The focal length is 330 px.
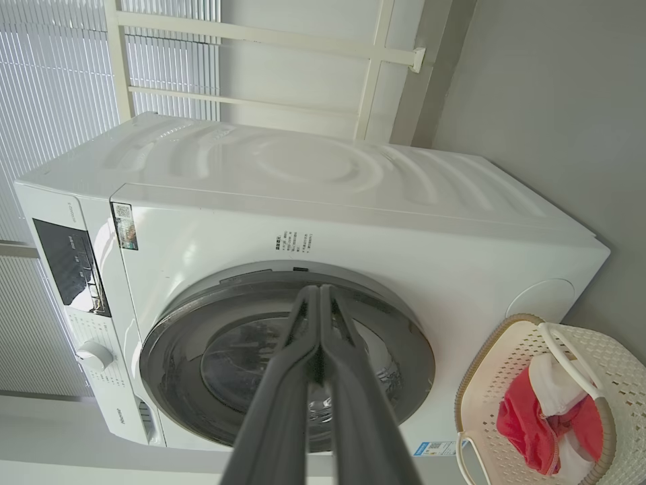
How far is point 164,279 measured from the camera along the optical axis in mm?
481

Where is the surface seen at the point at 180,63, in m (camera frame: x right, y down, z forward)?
(-0.487, -0.605, 1.137)

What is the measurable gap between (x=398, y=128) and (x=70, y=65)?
1182 millimetres

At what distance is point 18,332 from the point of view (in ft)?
5.160

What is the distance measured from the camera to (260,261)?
0.474 meters

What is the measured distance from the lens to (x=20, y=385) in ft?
5.737

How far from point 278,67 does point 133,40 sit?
0.481 m

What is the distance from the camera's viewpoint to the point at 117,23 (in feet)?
3.027

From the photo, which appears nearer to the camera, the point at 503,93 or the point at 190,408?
the point at 190,408

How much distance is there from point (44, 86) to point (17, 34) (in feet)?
0.533

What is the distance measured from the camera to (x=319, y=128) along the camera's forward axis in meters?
1.353

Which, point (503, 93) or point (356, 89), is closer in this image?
point (503, 93)

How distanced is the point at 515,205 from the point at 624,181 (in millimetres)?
155

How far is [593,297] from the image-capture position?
1.796 feet

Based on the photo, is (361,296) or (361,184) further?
(361,184)

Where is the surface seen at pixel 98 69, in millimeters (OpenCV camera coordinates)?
(-760, -587, 1110)

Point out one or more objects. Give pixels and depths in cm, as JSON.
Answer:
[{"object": "clothes", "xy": [524, 417], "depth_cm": 46.2}, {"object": "basket", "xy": [639, 378], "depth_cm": 39.4}, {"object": "door", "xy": [410, 350], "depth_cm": 50.7}]

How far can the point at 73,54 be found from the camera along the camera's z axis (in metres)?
1.083
